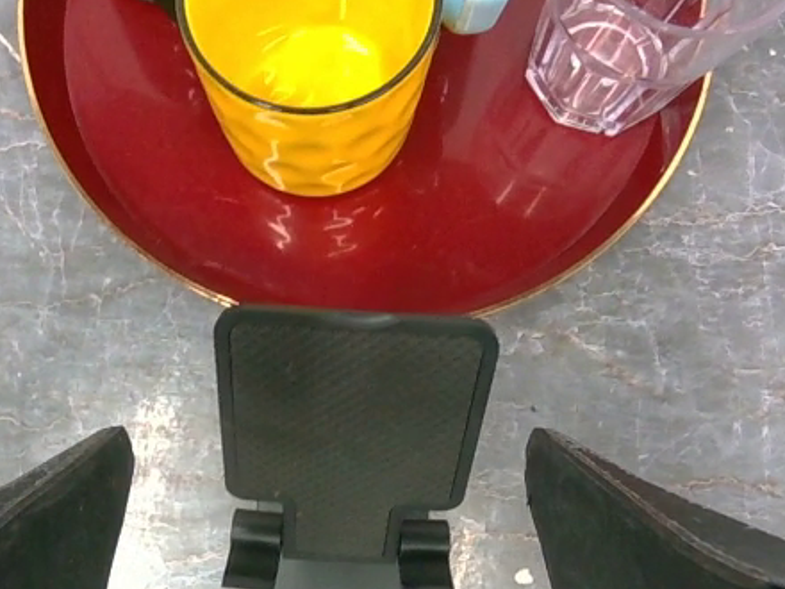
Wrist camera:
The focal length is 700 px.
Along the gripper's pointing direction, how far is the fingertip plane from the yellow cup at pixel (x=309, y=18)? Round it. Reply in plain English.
The yellow cup at pixel (x=309, y=18) lies ahead of the gripper tips, along the gripper axis, by 22 centimetres.

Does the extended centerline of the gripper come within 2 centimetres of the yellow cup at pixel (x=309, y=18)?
Yes.

